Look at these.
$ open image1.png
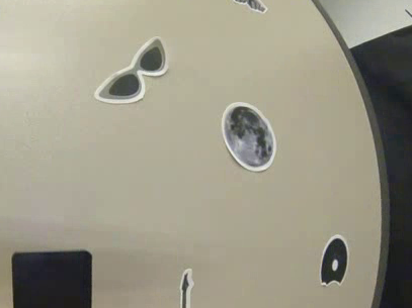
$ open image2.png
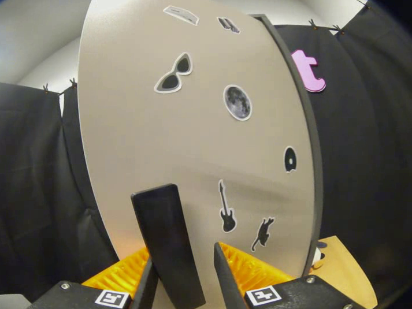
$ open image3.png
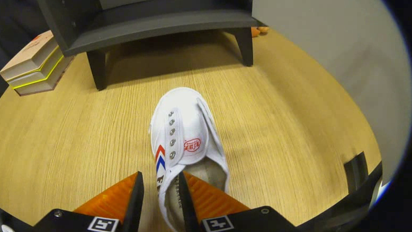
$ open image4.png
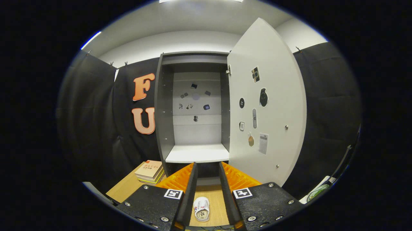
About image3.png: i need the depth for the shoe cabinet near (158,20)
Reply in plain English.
About 22.7 centimeters from the camera.
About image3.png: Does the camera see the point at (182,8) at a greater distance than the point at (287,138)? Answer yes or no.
yes
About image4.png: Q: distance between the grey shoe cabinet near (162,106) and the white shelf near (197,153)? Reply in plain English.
About 34.4 centimeters, straight-line.
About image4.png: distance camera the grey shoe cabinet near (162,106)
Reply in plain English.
It's about 48.1 centimeters away.
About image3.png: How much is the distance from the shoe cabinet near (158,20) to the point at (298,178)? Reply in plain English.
Best guess: 33.2 centimeters.
